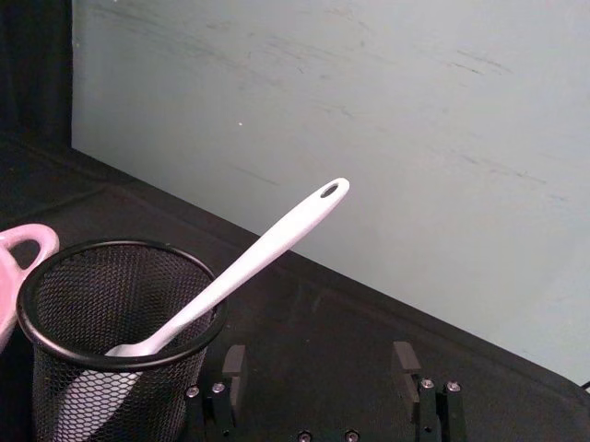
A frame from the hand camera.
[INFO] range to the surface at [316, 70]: 0.658m
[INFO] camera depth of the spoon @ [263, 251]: 0.185m
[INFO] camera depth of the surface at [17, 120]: 0.794m
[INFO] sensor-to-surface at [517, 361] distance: 0.386m
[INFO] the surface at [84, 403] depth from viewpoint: 0.150m
